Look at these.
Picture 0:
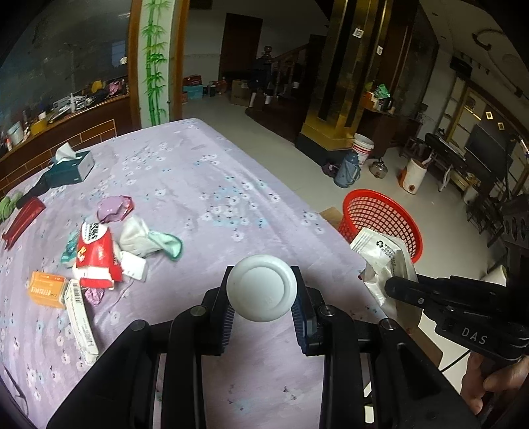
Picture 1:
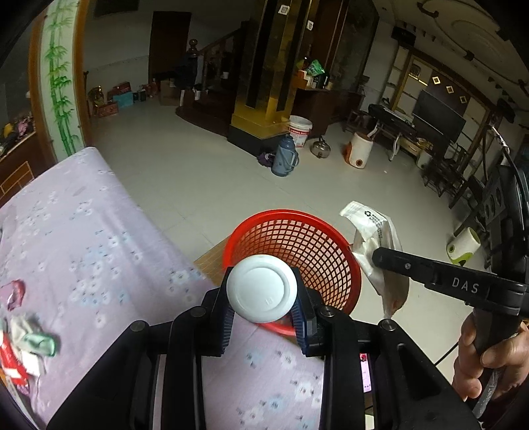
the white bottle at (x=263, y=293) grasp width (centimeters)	2.8
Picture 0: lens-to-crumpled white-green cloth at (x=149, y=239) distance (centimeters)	23.4
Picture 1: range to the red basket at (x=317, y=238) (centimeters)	36.0
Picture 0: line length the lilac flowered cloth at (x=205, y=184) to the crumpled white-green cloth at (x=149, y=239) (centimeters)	20.8
